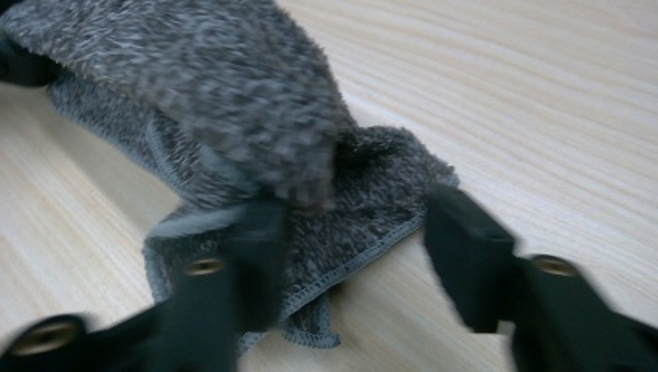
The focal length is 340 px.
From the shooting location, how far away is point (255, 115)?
8.9 cm

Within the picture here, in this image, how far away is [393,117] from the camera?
190mm

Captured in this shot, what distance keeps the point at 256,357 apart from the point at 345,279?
48mm

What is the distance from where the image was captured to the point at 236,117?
88 millimetres

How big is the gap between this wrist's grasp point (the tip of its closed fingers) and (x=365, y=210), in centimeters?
4.5

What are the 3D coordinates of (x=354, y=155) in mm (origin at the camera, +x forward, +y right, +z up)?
(161, 12, 14)

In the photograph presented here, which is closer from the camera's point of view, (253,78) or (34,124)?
(253,78)

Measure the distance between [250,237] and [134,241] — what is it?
13.3 cm

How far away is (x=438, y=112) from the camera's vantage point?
0.188m

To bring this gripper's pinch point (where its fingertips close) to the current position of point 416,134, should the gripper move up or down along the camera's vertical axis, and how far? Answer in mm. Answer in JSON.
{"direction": "up", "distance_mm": 35}

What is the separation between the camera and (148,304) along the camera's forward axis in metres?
0.157

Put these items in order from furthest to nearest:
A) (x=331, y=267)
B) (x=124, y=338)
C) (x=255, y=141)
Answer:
(x=331, y=267), (x=255, y=141), (x=124, y=338)

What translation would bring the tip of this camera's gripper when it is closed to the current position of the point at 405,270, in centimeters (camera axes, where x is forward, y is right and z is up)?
(3.9, 2.6, -3.1)

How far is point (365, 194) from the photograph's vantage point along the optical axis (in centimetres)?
16.0

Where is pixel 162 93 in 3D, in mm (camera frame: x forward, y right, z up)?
(90, -44, 25)

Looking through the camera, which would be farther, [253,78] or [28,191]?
[28,191]

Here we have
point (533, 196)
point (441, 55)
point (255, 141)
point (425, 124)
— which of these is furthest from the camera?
point (441, 55)

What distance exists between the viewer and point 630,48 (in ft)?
0.632

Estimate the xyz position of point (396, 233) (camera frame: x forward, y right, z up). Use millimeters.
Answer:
(150, 30, -21)

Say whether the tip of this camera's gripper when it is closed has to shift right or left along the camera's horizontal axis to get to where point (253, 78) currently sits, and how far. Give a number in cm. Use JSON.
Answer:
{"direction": "left", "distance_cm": 2.9}

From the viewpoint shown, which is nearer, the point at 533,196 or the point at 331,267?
the point at 331,267

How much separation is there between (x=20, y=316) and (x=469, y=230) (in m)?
0.206

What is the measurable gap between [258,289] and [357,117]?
0.140 meters

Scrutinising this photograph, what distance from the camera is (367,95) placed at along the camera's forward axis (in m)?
0.199

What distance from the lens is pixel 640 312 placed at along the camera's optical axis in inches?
5.24

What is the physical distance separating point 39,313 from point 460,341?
194 millimetres

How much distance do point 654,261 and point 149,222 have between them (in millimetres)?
234
